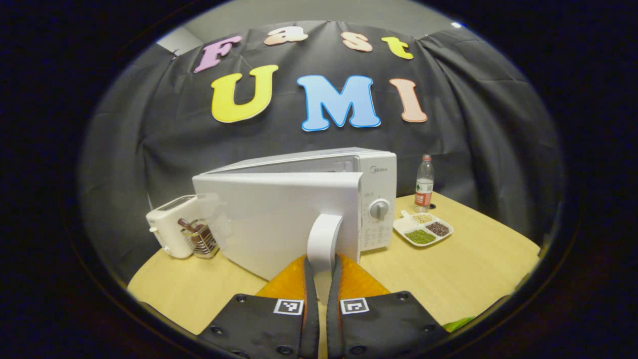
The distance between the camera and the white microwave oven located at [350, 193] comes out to 12.8 centimetres.
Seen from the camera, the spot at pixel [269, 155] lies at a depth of 67.0 centimetres.
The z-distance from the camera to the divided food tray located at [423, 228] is 41.5 centimetres.
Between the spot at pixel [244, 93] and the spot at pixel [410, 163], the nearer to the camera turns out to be the spot at pixel [244, 93].
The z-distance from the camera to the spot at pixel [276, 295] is 7.3 centimetres.
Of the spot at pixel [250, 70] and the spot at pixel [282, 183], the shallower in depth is the spot at pixel [282, 183].
